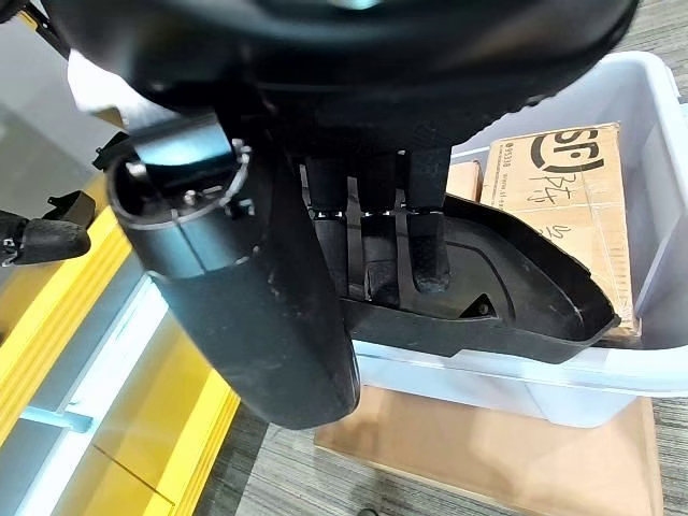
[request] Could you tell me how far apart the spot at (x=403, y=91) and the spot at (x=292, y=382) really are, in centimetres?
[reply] Roughly 7.1 cm.
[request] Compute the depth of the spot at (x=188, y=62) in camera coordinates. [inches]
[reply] Roughly 1.8 in.
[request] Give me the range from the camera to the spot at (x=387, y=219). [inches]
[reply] Roughly 5.1 in.
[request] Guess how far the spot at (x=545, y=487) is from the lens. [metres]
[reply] Roughly 0.453 m.
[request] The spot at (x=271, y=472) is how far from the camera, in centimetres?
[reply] Roughly 82.8 cm.
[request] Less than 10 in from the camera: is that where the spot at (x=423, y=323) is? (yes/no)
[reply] Yes.
